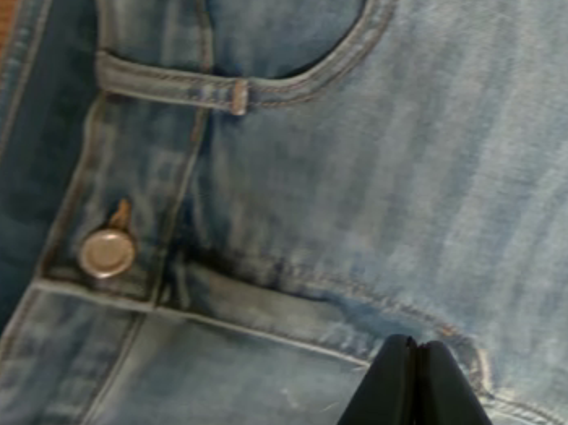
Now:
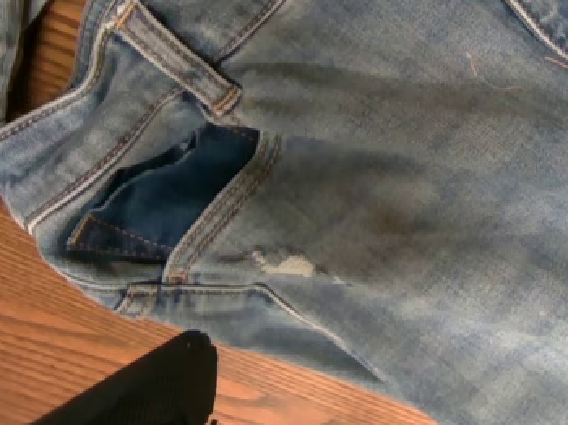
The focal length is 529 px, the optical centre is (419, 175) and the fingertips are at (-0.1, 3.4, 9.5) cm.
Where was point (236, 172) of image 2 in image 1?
out of view
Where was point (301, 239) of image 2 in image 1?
out of view
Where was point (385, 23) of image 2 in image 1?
[200, 392]
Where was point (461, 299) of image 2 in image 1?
out of view
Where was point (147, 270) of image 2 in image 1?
out of view
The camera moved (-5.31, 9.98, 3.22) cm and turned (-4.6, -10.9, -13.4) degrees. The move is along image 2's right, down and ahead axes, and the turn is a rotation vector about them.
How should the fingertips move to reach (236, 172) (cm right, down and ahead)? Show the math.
Match in image 1: out of view, so can't triangulate
Depth ≈ 21.7 cm
Right of the camera = (x - centre x) · depth / focal length = (236 - 419) · 21.7 / 529 = -7.5 cm
Down from the camera = (y - centre y) · depth / focal length = (172 - 175) · 21.7 / 529 = -0.1 cm
Offset = (right, down, depth) - fingertips = (-7.5, -0.1, 21.7) - (-0.1, 3.4, 9.5) = (-7.4, -3.5, 12.2) cm
Between the fingers? no
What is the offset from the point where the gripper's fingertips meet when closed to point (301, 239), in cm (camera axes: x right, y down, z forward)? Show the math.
Match in image 1: out of view, so can't triangulate
Depth ≈ 22.5 cm
Right of the camera = (x - centre x) · depth / focal length = (301 - 419) · 22.5 / 529 = -5.0 cm
Down from the camera = (y - centre y) · depth / focal length = (239 - 175) · 22.5 / 529 = 2.7 cm
Offset = (right, down, depth) - fingertips = (-5.0, 2.7, 22.5) - (-0.1, 3.4, 9.5) = (-4.9, -0.7, 13.0) cm
Between the fingers? no
